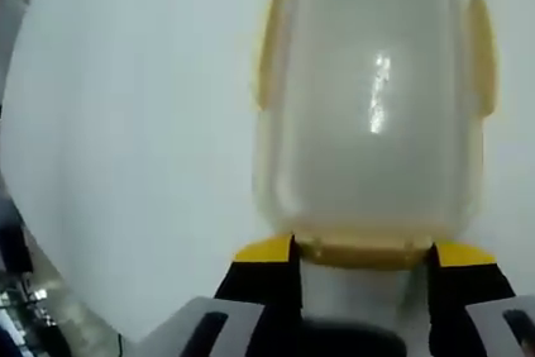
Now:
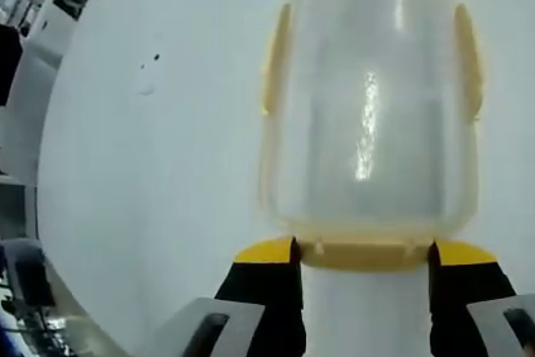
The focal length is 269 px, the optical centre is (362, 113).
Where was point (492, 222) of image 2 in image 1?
out of view
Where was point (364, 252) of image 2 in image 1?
moved
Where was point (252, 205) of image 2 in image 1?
out of view
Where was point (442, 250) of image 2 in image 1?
on the gripper
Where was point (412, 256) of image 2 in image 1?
on the gripper
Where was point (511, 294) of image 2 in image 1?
on the gripper
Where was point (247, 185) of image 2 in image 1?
out of view
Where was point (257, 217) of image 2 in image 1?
out of view
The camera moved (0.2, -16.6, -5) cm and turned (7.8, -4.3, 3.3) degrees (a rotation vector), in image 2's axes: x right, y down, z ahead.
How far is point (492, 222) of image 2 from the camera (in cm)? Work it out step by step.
Match in image 1: out of view, so can't triangulate
Estimated depth ≈ 19.5 cm
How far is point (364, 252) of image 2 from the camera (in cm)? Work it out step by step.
Match in image 1: it moved, so can't triangulate
Estimated depth ≈ 10.2 cm
